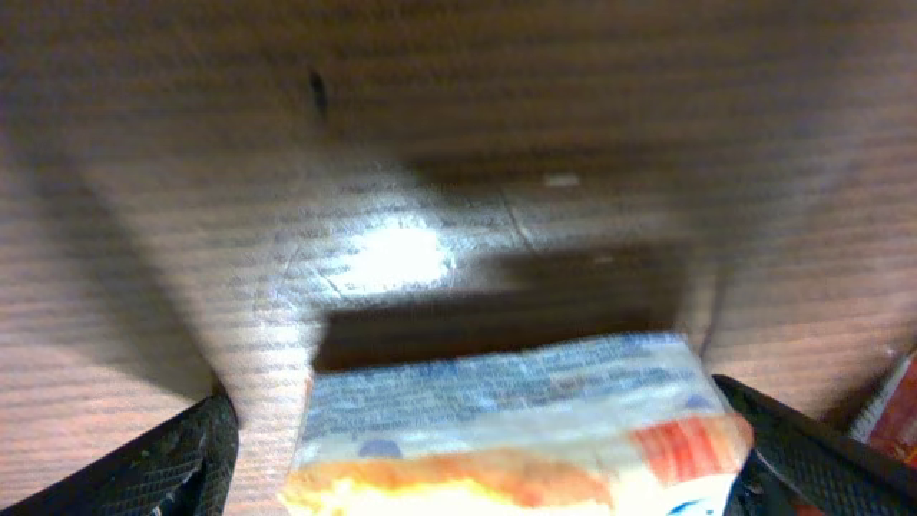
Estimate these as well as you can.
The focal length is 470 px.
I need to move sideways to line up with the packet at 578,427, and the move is 0.02 metres to the right.
